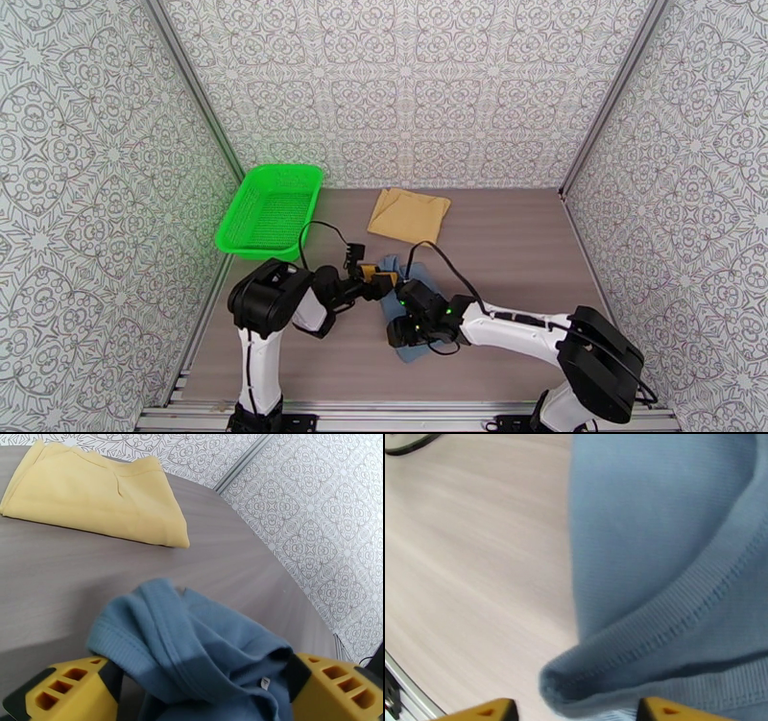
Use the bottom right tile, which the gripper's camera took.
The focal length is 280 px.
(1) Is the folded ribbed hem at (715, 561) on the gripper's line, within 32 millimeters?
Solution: no
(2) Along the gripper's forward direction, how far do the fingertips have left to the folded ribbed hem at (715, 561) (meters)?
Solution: 0.03 meters
